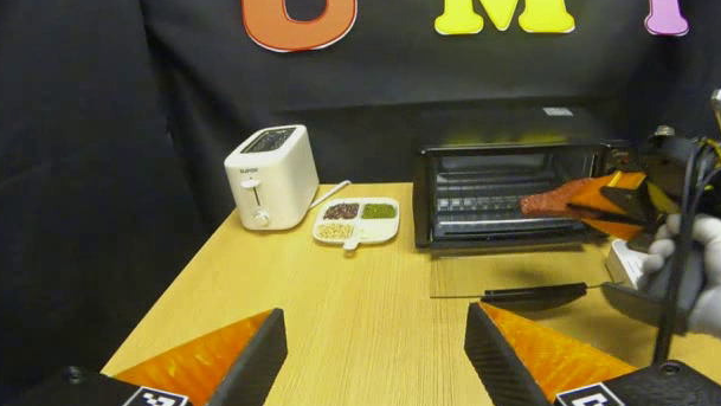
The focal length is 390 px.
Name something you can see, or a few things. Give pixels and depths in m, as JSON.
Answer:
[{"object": "wooden tabletop", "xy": [359, 385], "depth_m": 0.394}]

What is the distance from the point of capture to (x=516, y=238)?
568mm

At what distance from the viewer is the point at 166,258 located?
907mm

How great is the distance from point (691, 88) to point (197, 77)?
1.297 m

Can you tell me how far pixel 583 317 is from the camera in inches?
16.69

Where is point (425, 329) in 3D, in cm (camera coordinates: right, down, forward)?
(8.2, 18.9, 46.3)

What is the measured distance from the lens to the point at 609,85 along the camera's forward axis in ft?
2.385

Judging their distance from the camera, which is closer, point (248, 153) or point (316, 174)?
point (248, 153)

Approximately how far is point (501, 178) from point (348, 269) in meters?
0.348

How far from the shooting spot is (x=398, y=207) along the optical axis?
0.723m

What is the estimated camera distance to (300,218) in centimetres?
71.9

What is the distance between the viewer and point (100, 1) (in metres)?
0.549

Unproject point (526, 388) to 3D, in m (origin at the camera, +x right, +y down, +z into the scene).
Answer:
(0.045, 0.062, 0.089)

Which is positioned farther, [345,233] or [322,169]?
[322,169]

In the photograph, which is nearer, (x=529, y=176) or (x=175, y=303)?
(x=175, y=303)

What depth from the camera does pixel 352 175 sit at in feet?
2.965

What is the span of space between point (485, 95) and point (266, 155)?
1.636 ft
